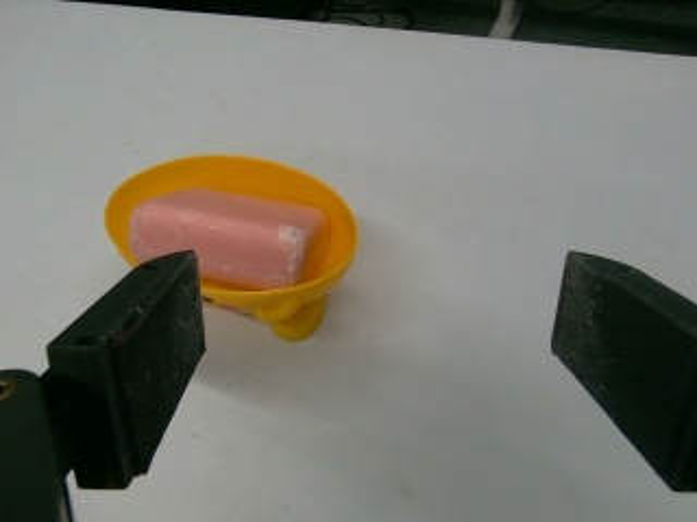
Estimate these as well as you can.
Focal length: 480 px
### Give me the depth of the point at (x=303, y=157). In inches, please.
roughly 12.3 inches

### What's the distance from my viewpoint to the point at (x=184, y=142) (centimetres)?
roughly 33.6 centimetres

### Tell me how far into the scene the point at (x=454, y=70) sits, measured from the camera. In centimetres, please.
roughly 34.9 centimetres

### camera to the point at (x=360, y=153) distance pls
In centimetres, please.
roughly 30.8 centimetres

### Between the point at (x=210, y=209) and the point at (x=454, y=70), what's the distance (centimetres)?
roughly 23.5 centimetres

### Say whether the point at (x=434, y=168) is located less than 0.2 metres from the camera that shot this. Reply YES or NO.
NO

